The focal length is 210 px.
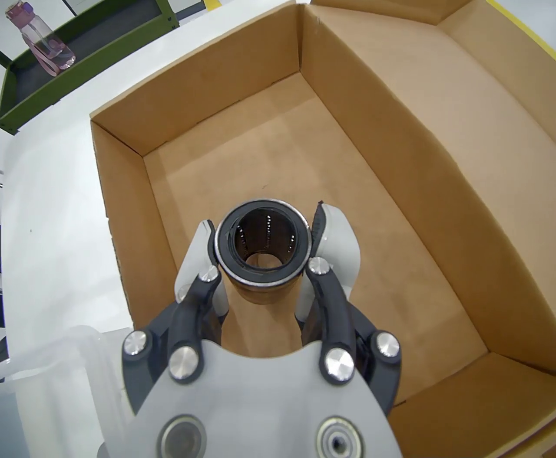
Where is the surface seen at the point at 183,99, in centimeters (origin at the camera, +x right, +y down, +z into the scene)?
(-8.4, -11.5, 19.1)

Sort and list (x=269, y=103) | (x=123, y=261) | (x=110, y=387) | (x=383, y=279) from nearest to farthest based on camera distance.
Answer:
(x=110, y=387) < (x=123, y=261) < (x=383, y=279) < (x=269, y=103)

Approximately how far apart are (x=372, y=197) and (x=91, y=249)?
291mm

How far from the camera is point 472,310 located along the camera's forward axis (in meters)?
0.135

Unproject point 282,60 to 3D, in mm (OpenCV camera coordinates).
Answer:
(9, -157, 195)

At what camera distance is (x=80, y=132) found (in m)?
0.265

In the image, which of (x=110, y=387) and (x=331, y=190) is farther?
(x=331, y=190)

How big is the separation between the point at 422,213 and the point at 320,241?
96 millimetres

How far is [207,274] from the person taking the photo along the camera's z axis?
0.285ft

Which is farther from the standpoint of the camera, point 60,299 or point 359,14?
point 60,299

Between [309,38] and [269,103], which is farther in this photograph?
[269,103]

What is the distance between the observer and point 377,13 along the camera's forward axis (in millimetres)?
174

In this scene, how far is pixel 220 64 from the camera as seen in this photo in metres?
0.178

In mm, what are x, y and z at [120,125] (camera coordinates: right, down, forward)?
(-141, -89, 185)

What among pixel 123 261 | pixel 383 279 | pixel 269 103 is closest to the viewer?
pixel 123 261

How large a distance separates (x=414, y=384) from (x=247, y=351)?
4.91 inches

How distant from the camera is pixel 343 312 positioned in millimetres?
72

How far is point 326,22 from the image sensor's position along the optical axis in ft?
0.475

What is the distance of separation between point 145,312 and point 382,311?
16.7cm

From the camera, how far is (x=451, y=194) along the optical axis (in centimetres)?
11.5

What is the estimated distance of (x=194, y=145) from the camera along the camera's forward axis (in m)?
0.216

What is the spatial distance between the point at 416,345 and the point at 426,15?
1.046 ft

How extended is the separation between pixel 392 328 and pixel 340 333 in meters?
0.115
